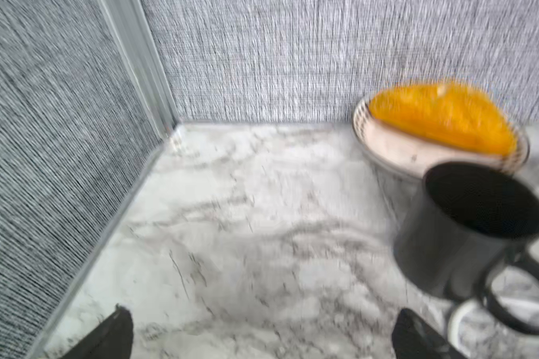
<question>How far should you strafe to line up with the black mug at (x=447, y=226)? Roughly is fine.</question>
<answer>right: 14 cm</answer>
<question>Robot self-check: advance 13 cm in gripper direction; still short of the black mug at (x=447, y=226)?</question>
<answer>no</answer>
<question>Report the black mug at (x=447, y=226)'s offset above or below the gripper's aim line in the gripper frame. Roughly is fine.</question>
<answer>down: 3 cm</answer>
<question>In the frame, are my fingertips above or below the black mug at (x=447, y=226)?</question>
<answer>below</answer>
